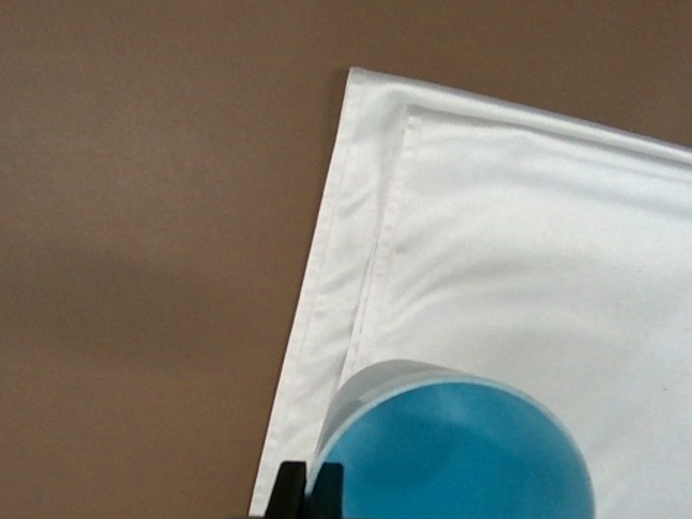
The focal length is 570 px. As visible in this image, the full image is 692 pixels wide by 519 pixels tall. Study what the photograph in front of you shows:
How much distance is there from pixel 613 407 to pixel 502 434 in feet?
0.88

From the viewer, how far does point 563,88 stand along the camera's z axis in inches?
15.69

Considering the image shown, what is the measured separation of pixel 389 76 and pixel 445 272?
13.8 centimetres

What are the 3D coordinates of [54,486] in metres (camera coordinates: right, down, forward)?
(-0.211, 0.164, 0.398)

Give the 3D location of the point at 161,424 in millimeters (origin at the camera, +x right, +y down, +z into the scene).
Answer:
(-133, 119, 399)

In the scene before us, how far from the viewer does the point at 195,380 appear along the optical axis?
398 mm

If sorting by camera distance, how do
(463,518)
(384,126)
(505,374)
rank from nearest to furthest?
(463,518)
(384,126)
(505,374)

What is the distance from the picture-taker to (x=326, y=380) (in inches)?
15.81

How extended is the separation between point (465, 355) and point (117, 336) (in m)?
0.25

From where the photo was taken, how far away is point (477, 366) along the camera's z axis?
410mm

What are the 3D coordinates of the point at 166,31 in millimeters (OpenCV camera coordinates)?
(-117, -148, 378)

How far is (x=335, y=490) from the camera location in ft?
0.46

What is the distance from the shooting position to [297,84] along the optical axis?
0.39m

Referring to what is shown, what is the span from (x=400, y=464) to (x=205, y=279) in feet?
0.73

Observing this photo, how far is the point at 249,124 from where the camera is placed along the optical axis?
1.267 feet

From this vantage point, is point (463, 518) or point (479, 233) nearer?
point (463, 518)

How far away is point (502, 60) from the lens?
394mm

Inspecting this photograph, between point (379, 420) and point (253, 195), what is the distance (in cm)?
21.5

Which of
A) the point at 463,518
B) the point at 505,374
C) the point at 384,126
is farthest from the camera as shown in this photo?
the point at 505,374

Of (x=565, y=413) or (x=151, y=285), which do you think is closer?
(x=151, y=285)

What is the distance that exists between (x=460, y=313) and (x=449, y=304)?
0.01 m

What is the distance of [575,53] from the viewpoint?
0.40m

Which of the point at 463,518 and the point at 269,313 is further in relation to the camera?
the point at 269,313
